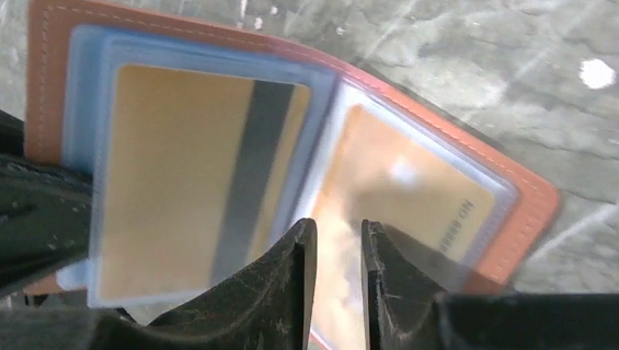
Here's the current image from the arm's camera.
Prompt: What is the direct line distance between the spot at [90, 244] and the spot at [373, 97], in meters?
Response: 0.097 m.

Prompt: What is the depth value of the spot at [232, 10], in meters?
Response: 0.179 m.

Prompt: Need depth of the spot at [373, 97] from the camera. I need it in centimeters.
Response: 14.6 cm.

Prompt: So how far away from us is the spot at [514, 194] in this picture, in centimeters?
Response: 12.5 cm.

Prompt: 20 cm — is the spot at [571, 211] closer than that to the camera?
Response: Yes.

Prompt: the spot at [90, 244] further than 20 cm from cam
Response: No.

